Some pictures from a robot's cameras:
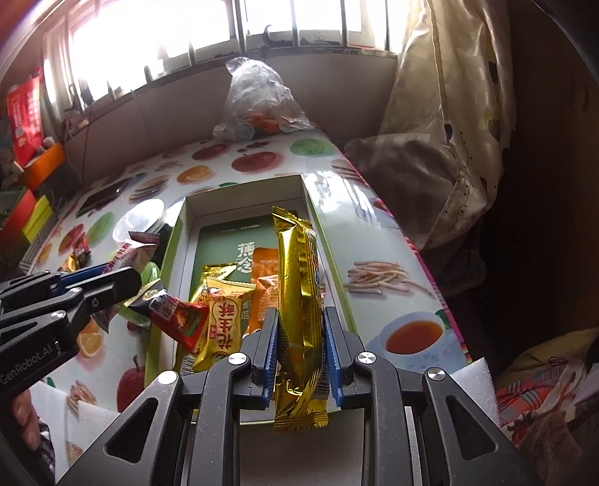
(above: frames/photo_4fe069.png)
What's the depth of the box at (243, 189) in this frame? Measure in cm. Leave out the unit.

26.4

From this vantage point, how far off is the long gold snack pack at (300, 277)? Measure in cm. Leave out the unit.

12.5

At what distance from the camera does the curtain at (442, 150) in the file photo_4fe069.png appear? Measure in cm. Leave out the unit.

43.8

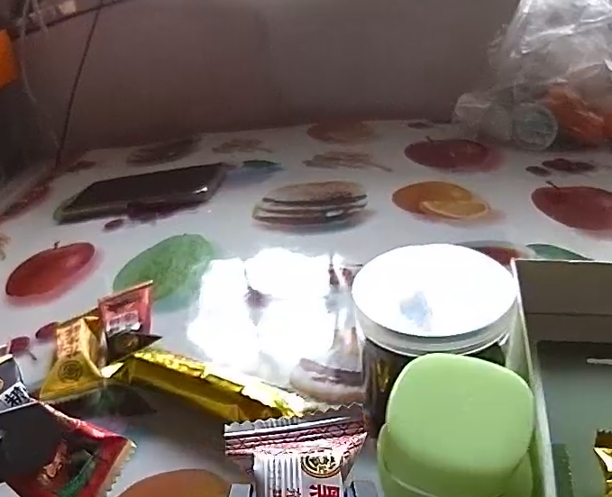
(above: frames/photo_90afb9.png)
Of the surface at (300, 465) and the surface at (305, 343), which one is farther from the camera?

surface at (305, 343)

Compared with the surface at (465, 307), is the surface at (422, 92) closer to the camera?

No.

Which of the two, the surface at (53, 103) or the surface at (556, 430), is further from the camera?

surface at (53, 103)

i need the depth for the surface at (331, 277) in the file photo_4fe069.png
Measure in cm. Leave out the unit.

18.1

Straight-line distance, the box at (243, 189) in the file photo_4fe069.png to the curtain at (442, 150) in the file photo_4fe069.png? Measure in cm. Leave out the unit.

48.2

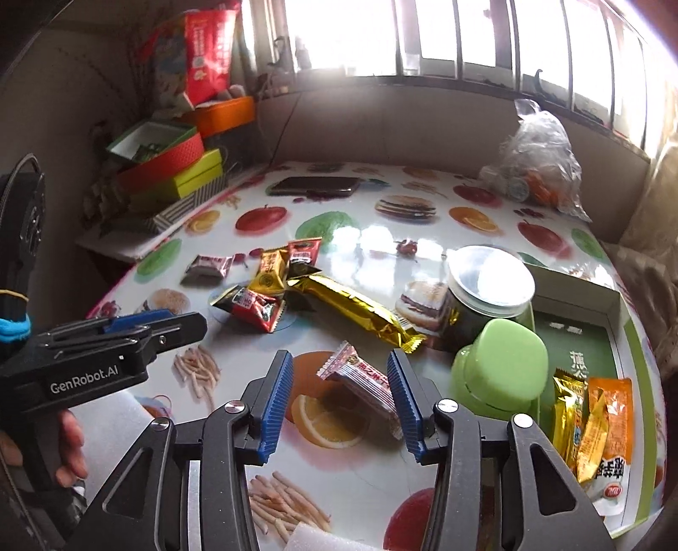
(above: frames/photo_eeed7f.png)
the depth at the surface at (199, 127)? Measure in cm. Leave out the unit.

46.3

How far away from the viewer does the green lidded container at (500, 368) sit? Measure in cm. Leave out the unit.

10.8

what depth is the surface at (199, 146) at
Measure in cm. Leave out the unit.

43.9

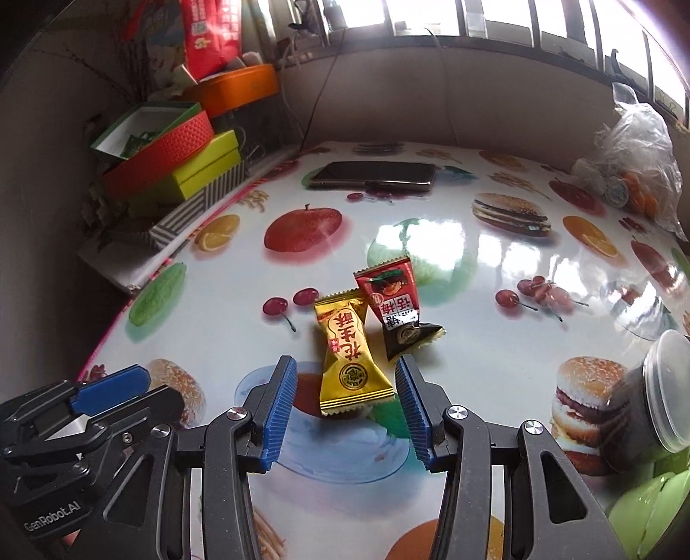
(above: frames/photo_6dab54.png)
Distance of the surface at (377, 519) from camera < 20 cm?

Yes.

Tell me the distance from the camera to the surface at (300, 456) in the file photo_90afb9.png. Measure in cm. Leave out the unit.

11.6

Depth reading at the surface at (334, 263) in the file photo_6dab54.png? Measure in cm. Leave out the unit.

22.1

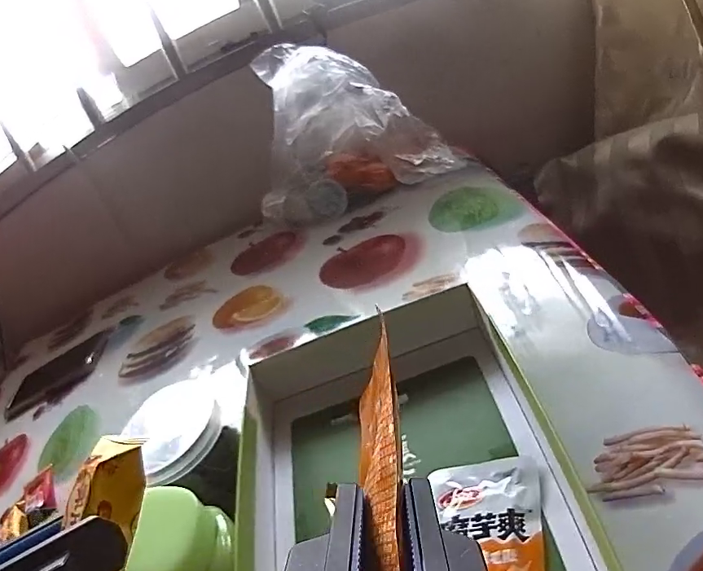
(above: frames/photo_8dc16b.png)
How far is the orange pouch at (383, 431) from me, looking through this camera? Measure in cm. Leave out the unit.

12.3

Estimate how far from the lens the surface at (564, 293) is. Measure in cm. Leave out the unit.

30.3

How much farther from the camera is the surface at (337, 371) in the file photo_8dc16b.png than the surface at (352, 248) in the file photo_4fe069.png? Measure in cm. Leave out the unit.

8.9

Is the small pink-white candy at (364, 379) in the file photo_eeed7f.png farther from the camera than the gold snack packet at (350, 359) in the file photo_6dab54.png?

Yes.

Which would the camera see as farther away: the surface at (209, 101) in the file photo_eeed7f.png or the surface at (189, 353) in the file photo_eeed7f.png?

surface at (209, 101) in the file photo_eeed7f.png

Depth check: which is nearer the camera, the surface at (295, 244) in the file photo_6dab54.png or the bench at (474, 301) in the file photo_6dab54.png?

bench at (474, 301) in the file photo_6dab54.png

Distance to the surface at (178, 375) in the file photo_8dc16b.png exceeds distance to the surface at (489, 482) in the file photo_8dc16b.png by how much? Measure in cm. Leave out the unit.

20.4

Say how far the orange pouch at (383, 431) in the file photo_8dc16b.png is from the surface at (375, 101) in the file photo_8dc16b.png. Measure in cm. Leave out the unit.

41.9

